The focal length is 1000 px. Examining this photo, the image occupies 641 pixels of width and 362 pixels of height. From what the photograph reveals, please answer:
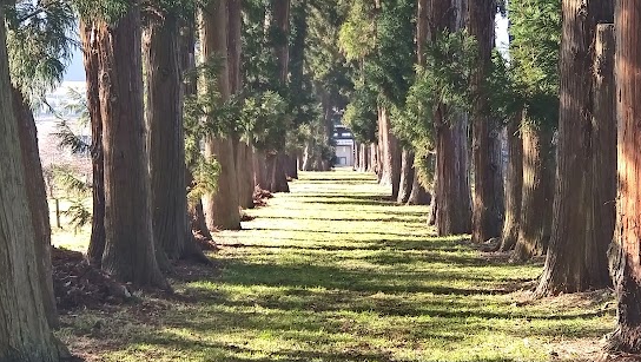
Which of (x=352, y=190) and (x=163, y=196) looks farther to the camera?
(x=352, y=190)

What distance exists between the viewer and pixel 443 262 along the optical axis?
16.9 meters

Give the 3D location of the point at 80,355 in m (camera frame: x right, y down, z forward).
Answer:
(-2.08, 1.51, 8.77)

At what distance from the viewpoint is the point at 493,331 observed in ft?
33.3

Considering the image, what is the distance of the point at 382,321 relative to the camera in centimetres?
1102

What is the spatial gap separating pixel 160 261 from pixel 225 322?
3.70m

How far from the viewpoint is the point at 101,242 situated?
13.3m

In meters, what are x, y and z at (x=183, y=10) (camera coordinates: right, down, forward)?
(-1.74, -2.16, 12.70)

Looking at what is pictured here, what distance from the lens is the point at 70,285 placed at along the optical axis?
1140cm

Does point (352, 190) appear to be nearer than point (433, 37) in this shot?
No

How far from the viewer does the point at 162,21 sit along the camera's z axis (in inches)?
538

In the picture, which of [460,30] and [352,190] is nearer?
[460,30]

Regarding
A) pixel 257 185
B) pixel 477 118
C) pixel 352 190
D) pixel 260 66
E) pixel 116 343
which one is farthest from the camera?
pixel 352 190

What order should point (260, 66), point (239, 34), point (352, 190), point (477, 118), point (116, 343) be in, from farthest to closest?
1. point (352, 190)
2. point (260, 66)
3. point (239, 34)
4. point (477, 118)
5. point (116, 343)

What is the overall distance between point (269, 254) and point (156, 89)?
4.50 meters

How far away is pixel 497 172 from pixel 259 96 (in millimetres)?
10634

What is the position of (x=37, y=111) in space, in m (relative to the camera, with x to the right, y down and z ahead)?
(-3.04, -0.75, 10.85)

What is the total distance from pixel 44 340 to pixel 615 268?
4783 millimetres

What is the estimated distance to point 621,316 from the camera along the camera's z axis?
8.28 m

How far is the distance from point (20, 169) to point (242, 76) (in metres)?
21.0

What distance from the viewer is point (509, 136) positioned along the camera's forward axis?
17.1m

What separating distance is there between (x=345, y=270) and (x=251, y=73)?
1636cm

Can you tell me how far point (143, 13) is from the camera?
1337 centimetres
